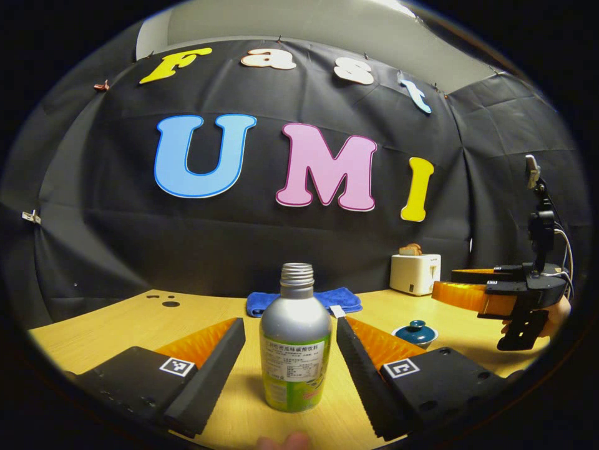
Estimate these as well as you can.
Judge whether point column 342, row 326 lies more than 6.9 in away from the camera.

No.

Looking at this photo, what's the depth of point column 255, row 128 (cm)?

I'd estimate 54.1 cm.

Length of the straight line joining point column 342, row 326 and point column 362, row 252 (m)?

Around 0.559 m, point to point.

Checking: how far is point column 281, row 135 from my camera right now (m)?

About 0.560 m.

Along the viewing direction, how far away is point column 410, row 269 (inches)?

That's 24.8 in.

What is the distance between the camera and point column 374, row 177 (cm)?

65.5 cm.

